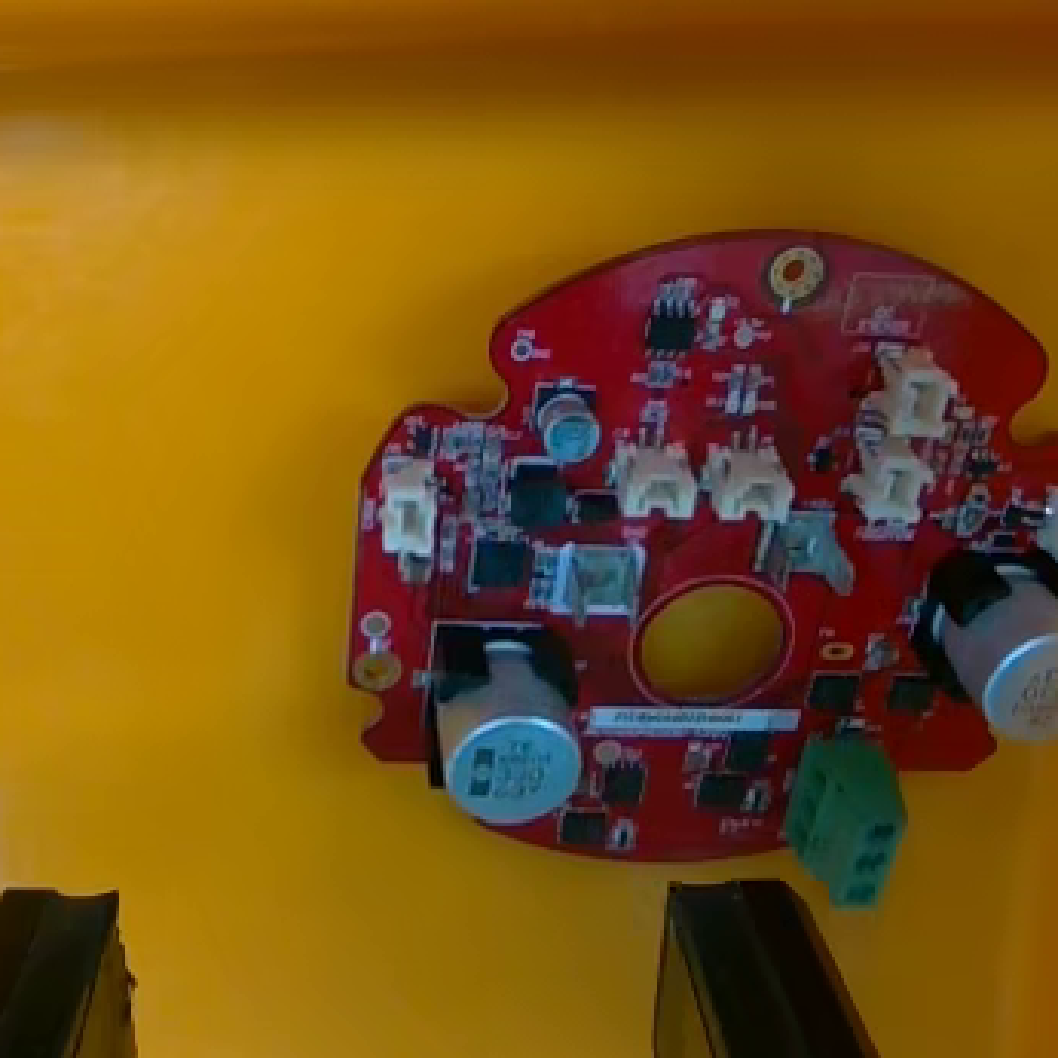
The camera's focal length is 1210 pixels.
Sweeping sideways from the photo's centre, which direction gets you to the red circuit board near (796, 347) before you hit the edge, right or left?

Right.

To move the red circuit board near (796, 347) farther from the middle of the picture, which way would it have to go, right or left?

Right.

